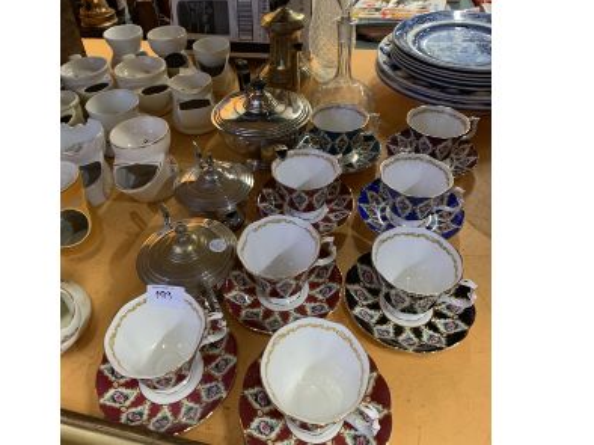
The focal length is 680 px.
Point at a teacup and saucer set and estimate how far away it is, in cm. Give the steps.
Location: (165, 365)
Edges: (100, 406), (226, 328)
Apparent size = √((226 - 100)² + (406 - 328)²) = 148 px
Actual size ≈ 15.1 cm
Distance = focal length · actual size / apparent size = 680 · 15.1 / 148 = 69.4 cm
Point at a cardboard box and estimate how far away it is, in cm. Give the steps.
Location: (235, 5)
Edges: (171, 8), (311, 2)
Apparent size = √((311 - 171)² + (8 - 2)²) = 140 px
Actual size ≈ 24.9 cm
Distance = focal length · actual size / apparent size = 680 · 24.9 / 140 = 120.9 cm
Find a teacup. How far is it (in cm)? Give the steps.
Location: (162, 346)
Edges: (107, 358), (226, 328)
Apparent size = √((226 - 107)² + (358 - 328)²) = 123 px
Actual size ≈ 12.8 cm
Distance = focal length · actual size / apparent size = 680 · 12.8 / 123 = 70.8 cm
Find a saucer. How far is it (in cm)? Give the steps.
Location: (177, 412)
Edges: (103, 411), (235, 376)
Apparent size = √((235 - 103)² + (411 - 376)²) = 137 px
Actual size ≈ 13.6 cm
Distance = focal length · actual size / apparent size = 680 · 13.6 / 137 = 67.5 cm
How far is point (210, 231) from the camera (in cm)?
82.1
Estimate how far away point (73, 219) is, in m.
0.876
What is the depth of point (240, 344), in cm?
73.0
